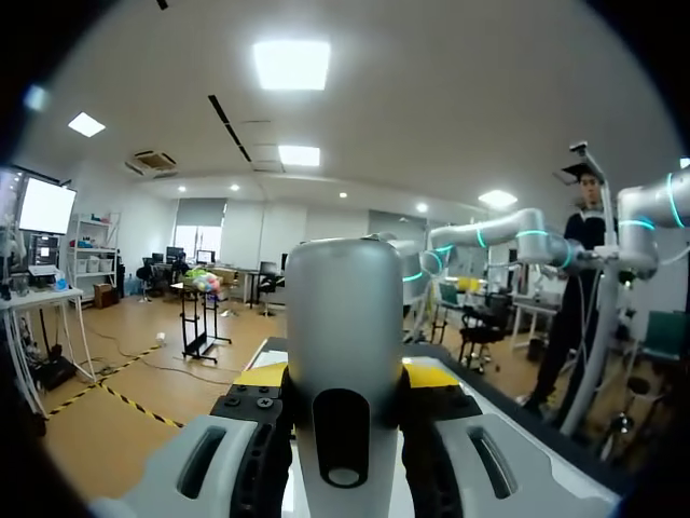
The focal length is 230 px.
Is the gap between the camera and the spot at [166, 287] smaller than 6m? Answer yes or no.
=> yes
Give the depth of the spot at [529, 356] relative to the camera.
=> approx. 2.40m
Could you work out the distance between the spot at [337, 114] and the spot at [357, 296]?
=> approx. 2.60m
